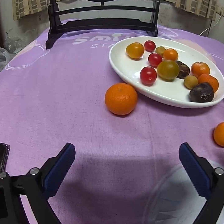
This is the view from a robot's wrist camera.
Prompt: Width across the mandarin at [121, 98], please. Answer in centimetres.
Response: ~4 centimetres

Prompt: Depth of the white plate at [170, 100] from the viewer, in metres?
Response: ~0.16 metres

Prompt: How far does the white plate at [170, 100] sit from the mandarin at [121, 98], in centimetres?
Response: ~7 centimetres

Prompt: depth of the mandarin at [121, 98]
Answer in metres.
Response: ~0.17 metres

